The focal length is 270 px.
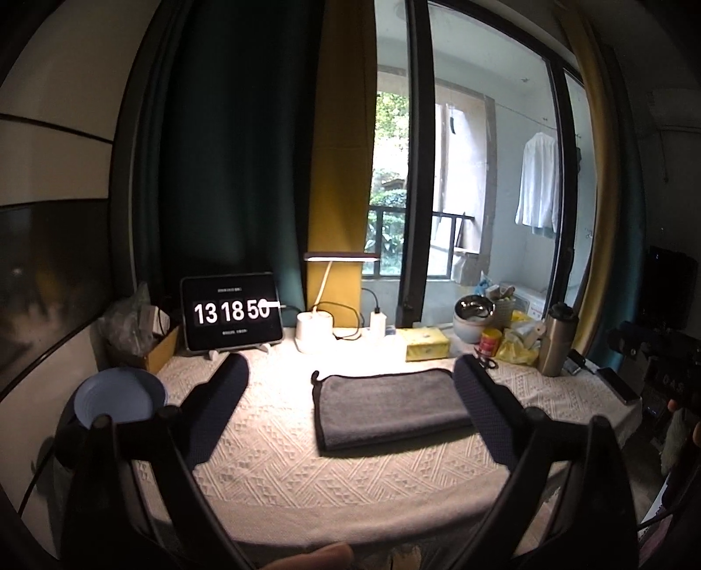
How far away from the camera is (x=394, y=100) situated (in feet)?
6.572

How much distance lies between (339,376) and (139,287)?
0.480 meters

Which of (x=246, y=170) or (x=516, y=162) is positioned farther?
(x=516, y=162)

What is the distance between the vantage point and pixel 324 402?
17.39 inches

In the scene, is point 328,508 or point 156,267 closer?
point 328,508

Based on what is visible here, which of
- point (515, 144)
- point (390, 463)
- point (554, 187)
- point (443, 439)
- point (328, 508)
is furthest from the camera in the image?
point (515, 144)

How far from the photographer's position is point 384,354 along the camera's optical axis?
0.650m

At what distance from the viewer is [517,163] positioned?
2068 millimetres

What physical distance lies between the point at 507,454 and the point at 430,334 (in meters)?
0.611

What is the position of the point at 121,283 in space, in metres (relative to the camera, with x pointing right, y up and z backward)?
(-0.562, -0.002, -0.489)

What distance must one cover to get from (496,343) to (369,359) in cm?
33.5

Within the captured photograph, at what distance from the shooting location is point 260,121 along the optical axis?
1.738 ft

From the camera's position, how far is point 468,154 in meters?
2.285

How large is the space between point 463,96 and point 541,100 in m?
0.940

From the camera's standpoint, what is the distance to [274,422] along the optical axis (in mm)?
394

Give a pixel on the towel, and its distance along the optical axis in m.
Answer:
(390, 406), 0.443 m

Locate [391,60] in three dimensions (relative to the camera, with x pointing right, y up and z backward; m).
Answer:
(0.358, 1.834, -1.623)

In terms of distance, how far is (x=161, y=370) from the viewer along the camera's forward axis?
0.461 metres
